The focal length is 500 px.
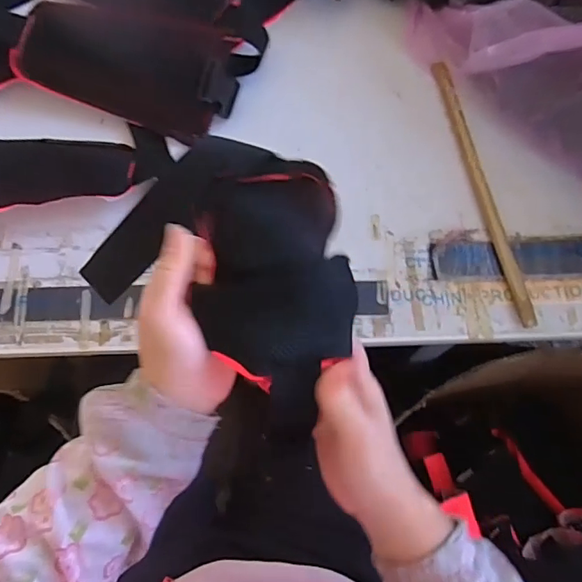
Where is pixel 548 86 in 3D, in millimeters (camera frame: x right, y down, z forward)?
(269, -213, 553)

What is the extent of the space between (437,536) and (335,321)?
159 mm

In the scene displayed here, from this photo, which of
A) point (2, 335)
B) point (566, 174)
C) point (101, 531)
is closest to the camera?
point (101, 531)

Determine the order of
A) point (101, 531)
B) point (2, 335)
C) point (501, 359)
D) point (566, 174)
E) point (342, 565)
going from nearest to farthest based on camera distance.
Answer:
point (101, 531) → point (342, 565) → point (2, 335) → point (566, 174) → point (501, 359)

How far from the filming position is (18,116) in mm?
591

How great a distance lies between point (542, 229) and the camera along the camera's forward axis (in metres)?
0.582

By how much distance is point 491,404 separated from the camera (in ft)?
3.021

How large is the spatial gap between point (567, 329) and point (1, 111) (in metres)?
0.685

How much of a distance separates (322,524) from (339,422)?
0.184 m

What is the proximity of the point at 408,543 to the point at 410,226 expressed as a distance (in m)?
0.344

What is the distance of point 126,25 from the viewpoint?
57.6 centimetres

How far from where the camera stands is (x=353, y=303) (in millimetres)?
364

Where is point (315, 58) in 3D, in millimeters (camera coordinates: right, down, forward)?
(28, -274, 613)

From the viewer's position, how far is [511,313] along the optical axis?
1.746ft

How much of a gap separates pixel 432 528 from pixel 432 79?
52.2 cm

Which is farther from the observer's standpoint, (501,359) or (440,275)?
(501,359)

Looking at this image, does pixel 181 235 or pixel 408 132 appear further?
pixel 408 132

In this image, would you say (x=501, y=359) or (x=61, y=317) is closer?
(x=61, y=317)

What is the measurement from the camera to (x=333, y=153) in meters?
0.588

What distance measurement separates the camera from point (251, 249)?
347mm

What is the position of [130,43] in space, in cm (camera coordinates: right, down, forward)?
(-18.4, -28.0, 57.8)

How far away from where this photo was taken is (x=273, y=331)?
34.6 cm

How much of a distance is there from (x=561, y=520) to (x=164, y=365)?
745mm
